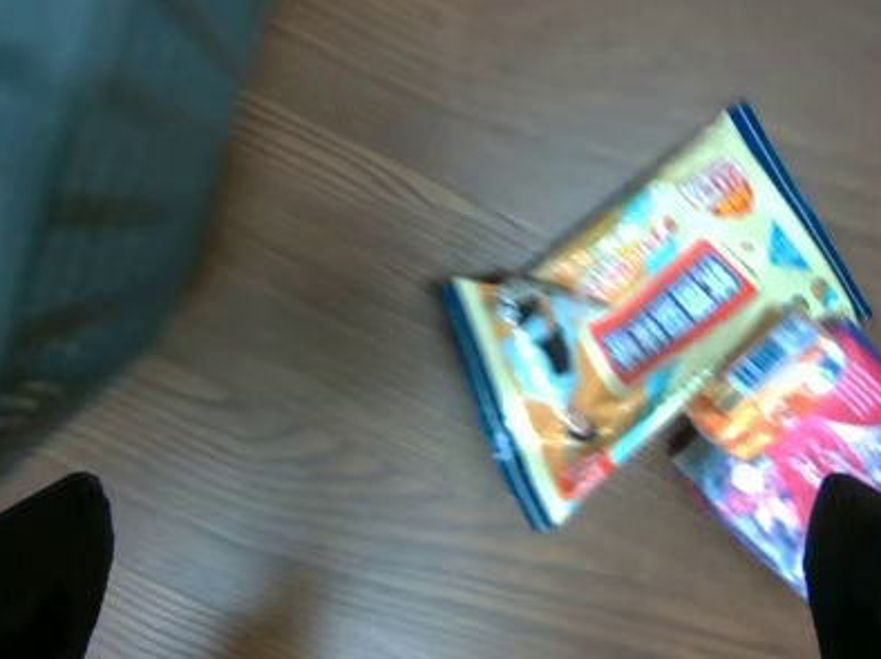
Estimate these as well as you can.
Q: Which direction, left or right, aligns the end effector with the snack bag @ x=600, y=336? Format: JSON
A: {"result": "right"}
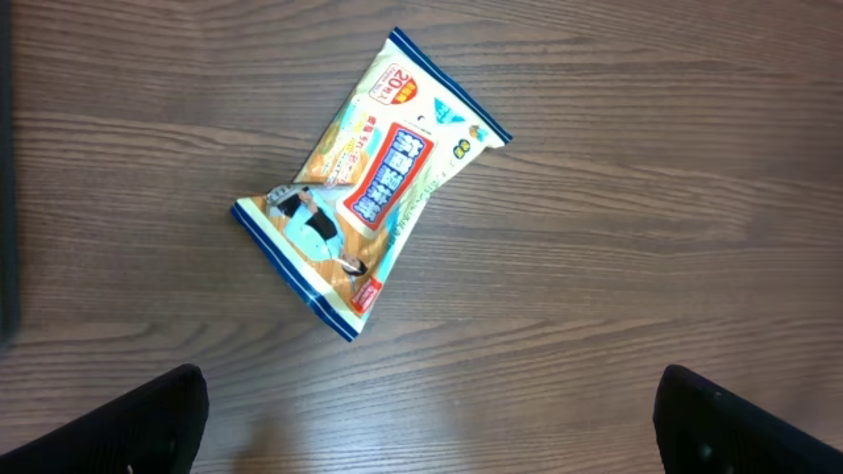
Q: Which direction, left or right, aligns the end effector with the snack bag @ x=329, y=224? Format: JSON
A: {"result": "left"}
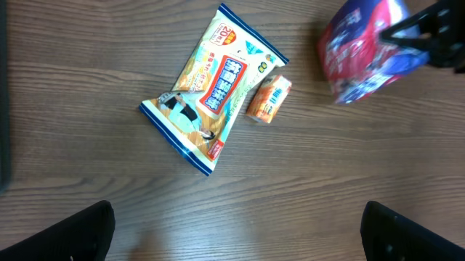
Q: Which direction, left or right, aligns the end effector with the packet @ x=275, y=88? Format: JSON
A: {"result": "right"}
